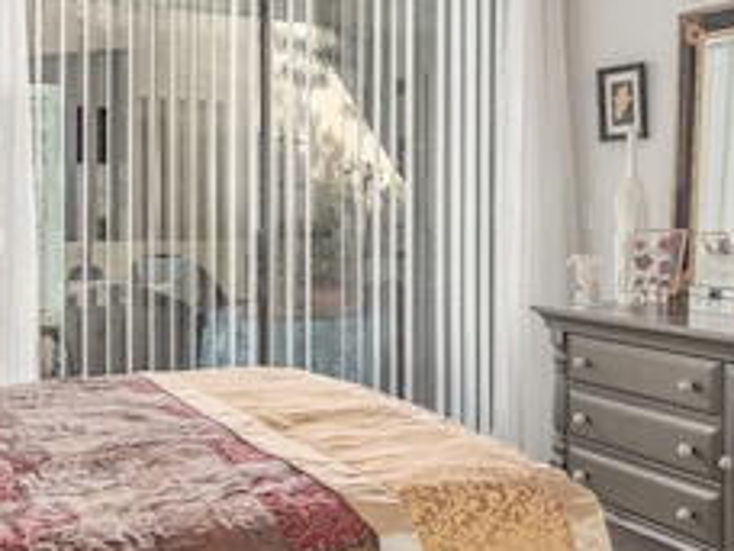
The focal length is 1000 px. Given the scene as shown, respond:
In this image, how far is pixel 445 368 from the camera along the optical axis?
462 cm

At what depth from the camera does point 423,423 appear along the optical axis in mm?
2475

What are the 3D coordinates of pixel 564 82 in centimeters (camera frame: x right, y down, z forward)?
(93, -91, 461)

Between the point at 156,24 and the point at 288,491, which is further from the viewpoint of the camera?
the point at 156,24

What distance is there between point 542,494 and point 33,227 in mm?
2269

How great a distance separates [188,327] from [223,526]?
2262mm

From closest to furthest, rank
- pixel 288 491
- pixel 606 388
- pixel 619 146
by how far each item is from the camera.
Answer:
pixel 288 491 < pixel 606 388 < pixel 619 146

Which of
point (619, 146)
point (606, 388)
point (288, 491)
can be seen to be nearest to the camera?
point (288, 491)

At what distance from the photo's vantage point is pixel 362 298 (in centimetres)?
438

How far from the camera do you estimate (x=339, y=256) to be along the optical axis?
4310mm

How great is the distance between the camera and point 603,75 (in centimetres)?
448

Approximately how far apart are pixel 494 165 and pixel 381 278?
2.53ft

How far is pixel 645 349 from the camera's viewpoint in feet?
11.5

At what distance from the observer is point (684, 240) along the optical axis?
3.95 meters

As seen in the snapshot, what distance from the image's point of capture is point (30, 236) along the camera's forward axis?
11.7ft

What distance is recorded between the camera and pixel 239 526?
1772mm

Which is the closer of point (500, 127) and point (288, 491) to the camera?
point (288, 491)

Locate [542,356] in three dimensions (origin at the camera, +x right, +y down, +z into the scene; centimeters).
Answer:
(83, 37, 470)

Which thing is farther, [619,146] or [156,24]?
[619,146]

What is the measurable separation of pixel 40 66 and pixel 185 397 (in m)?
1.51

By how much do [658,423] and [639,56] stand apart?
169 cm

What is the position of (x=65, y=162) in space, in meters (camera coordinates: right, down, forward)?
(-1.09, -0.42, 3.68)

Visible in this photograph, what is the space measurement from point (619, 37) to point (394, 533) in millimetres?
3161
